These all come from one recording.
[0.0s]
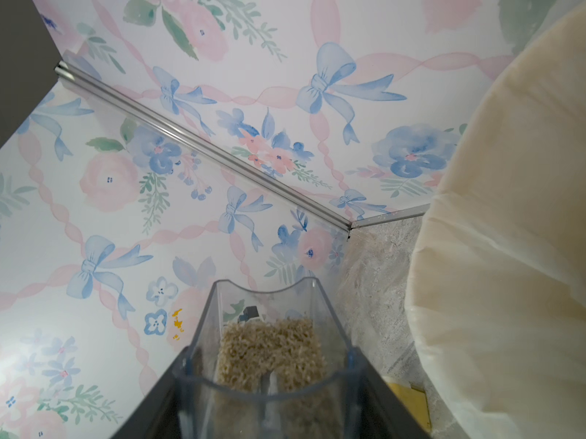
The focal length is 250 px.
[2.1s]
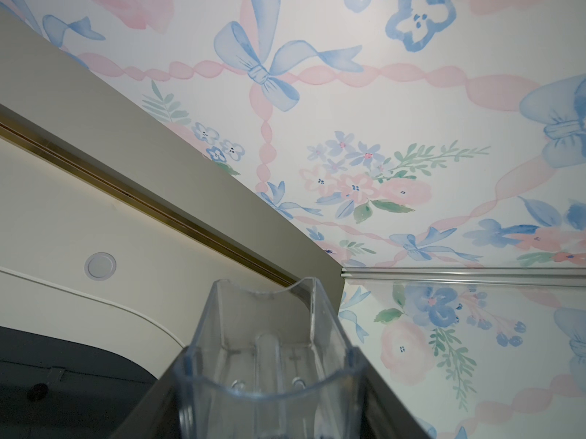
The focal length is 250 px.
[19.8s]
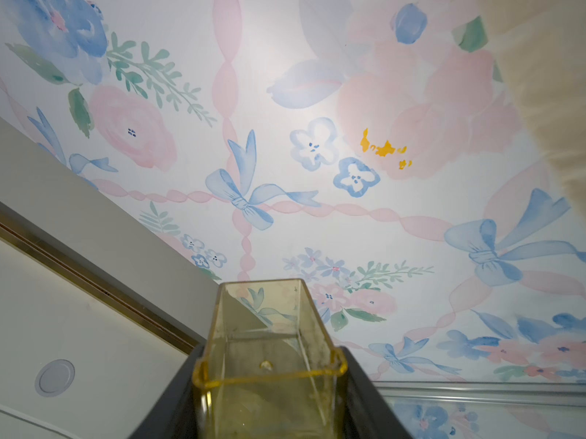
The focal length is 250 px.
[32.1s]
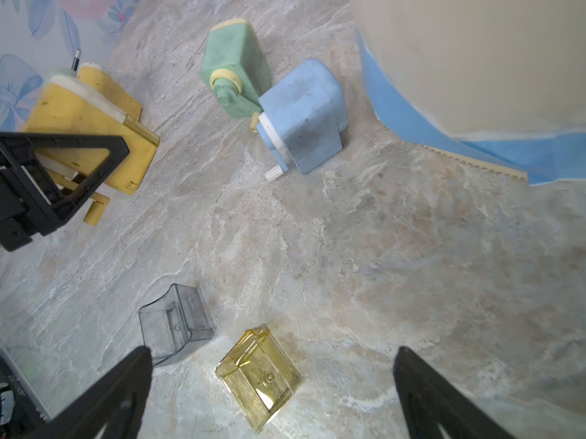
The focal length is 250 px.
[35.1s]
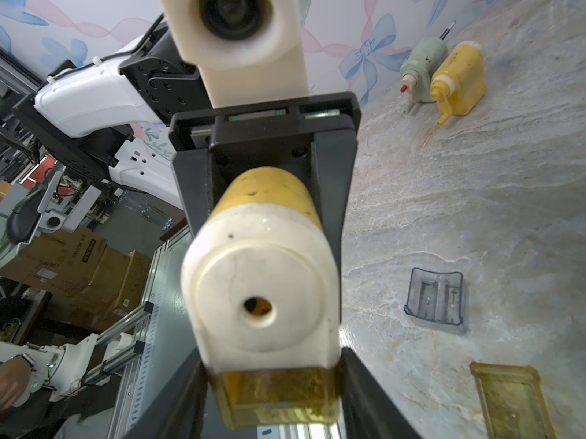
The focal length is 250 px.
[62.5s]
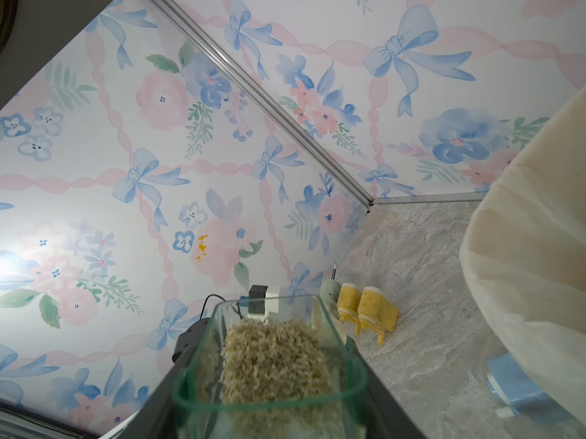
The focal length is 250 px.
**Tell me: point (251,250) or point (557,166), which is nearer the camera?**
point (557,166)

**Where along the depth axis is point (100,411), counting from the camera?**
63.2 centimetres

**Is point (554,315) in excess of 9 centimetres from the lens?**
yes

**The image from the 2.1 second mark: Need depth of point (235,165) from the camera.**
58.5 centimetres

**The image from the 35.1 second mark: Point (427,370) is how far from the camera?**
29.5 centimetres

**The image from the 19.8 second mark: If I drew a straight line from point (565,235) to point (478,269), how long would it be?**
10.4 centimetres

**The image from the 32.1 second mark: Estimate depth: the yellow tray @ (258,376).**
23.1 centimetres

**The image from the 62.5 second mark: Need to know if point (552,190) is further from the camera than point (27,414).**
no

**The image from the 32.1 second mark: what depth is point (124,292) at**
30.6 centimetres

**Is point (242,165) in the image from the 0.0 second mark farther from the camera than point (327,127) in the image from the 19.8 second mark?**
yes

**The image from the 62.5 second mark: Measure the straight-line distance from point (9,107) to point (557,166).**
94.4 centimetres

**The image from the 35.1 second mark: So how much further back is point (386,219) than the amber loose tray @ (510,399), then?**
17.5 centimetres

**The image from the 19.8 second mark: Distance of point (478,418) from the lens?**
59.2 centimetres

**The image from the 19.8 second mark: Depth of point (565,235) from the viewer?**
33.4 centimetres

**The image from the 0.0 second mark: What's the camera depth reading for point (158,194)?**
65.8 centimetres

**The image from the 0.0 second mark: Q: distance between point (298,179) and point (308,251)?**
23.5 centimetres

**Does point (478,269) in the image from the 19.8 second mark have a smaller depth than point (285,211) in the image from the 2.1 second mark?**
yes

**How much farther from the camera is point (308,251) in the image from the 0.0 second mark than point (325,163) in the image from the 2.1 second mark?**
34.6 centimetres

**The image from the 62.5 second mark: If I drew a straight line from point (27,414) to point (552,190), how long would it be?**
105.8 centimetres

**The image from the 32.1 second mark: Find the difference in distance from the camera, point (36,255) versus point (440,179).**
14.5 centimetres

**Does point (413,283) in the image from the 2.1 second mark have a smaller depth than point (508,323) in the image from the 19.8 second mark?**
no

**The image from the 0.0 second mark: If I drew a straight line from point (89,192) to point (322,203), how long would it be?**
66.3 centimetres

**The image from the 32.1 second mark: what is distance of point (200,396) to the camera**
24.2 centimetres

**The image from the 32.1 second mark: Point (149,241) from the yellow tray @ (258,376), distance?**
21.2 centimetres

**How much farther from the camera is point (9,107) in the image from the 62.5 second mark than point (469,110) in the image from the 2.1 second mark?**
18.3 centimetres

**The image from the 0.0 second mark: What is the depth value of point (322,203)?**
84.9 centimetres

